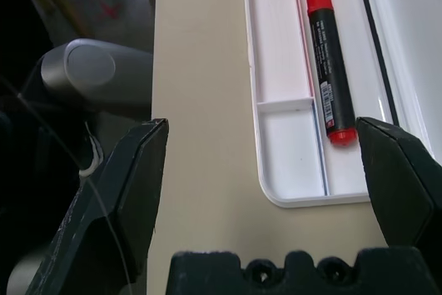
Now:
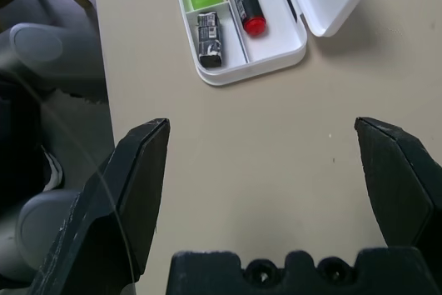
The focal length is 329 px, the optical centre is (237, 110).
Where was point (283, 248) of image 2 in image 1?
out of view
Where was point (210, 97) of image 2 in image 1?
[269, 221]
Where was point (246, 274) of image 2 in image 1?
on the gripper
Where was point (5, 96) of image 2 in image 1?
[48, 124]
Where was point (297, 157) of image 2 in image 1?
out of view
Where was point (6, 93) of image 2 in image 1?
[49, 121]
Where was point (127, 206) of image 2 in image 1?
on the gripper
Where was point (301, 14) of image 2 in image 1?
hidden
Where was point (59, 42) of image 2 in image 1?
[112, 63]
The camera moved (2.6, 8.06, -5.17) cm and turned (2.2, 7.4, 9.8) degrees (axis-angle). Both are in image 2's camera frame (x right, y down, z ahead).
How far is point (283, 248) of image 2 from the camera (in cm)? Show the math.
In image 1: out of view, so can't triangulate
Estimated depth ≈ 20.0 cm
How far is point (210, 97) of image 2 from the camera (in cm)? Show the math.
In image 1: (269, 221)
Lens distortion: small
With the camera's turn undone = (269, 221) rotated by (-2.2, -7.4, -9.8) degrees = (246, 231)
Disparity in y = 231 − 97 = 134 px
Pixels from centre = 231 − 110 = 121 px
Depth = (focal length × move down − pixels from centre × move ahead) ÷ disparity = (329 × 8.06 − 121 × (-5.17)) ÷ 134 = (2651.74 − (-625.57)) ÷ 134 = 3277.31 ÷ 134 = 24.5 cm
